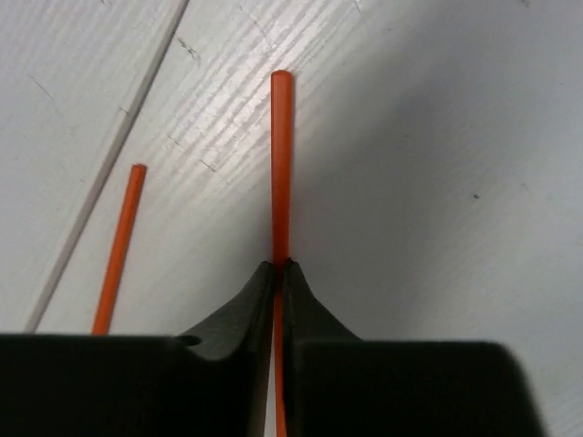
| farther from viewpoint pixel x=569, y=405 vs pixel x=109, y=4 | pixel x=569, y=405 |
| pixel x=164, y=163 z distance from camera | 14.0 cm |
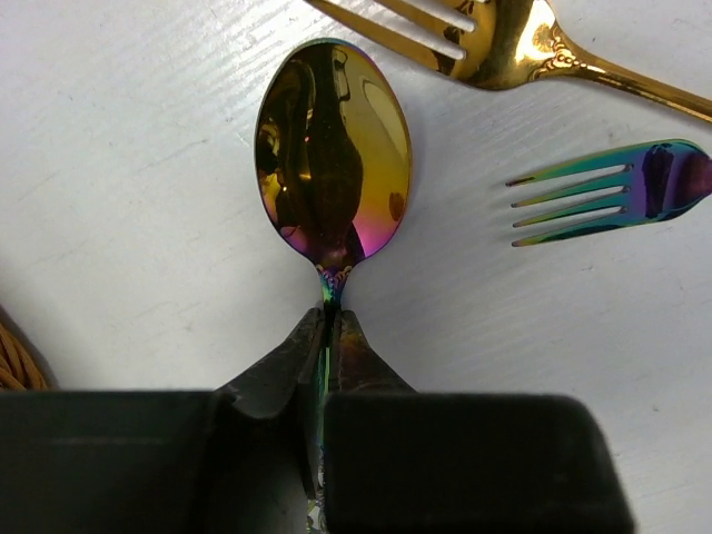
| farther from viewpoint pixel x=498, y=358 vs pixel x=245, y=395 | pixel x=498, y=358 |
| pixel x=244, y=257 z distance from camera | 14.3 cm |
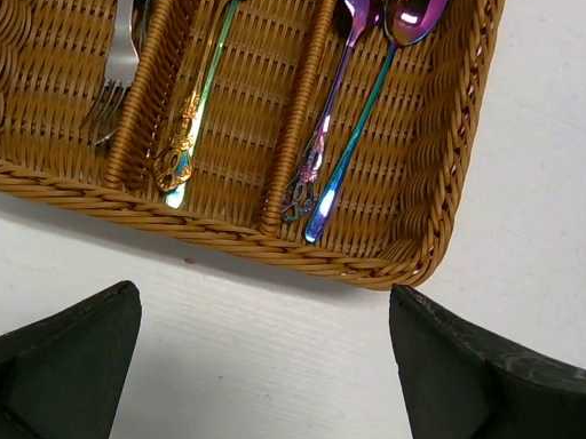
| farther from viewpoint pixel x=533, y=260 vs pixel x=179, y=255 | pixel x=533, y=260 |
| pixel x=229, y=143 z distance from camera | 30.0 cm |
